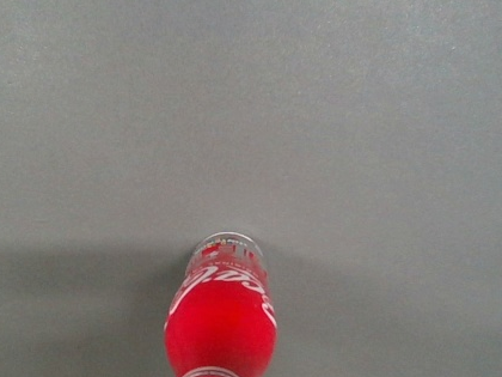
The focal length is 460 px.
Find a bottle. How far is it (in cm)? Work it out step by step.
Pixel: (221, 321)
Edge pixels: (167, 353), (271, 353)
Size in the image = 271 - 167 = 104 px
True size: about 4.0 cm
Depth = focal length * true size / size in the image = 460 * 4.0 / 104 = 17.7 cm
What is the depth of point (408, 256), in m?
0.313
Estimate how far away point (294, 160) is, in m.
0.300
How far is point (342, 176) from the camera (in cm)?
30.2
